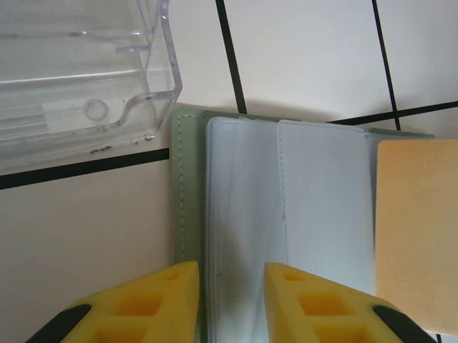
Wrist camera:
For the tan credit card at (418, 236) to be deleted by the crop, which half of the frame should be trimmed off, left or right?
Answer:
Right.
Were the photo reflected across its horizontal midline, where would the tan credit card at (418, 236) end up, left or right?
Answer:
Right.
